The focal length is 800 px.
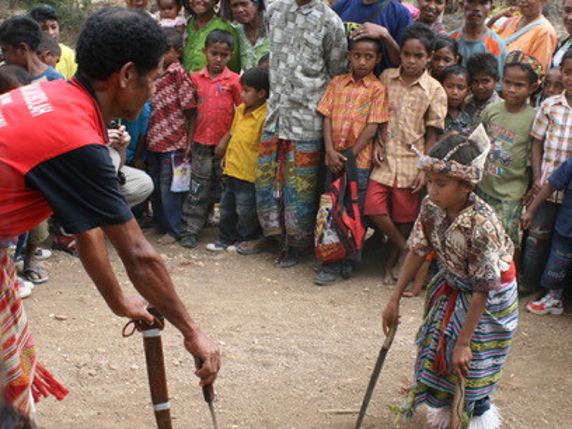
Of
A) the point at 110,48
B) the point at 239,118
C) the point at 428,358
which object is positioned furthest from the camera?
the point at 239,118

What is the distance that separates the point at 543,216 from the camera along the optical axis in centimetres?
534

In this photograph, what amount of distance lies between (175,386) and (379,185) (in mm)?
2233

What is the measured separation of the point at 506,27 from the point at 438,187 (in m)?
3.57

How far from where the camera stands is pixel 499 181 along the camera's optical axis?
17.9 feet

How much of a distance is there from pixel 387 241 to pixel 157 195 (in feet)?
6.43

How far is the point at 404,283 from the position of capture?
3667mm

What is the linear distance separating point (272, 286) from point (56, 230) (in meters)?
1.96

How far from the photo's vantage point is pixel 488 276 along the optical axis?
3405 millimetres

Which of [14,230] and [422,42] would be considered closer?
[14,230]

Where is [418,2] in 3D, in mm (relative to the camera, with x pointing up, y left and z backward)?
(1633, -1017, -6123)

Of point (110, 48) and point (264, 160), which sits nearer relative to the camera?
point (110, 48)

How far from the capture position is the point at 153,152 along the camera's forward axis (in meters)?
6.61

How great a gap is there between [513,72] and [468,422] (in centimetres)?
257

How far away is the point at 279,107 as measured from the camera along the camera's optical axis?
589 cm

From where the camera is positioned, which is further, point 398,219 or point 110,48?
point 398,219

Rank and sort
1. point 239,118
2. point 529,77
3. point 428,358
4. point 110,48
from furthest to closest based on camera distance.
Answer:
point 239,118 → point 529,77 → point 428,358 → point 110,48

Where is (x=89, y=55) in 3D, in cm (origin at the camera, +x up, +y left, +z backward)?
(52, 65, -258)

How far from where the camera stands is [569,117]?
5133mm

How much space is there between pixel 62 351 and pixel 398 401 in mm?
1935

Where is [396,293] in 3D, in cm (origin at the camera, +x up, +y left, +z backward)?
(-36, -50, -366)

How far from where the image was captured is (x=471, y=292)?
3648 millimetres

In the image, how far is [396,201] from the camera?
5.74 m
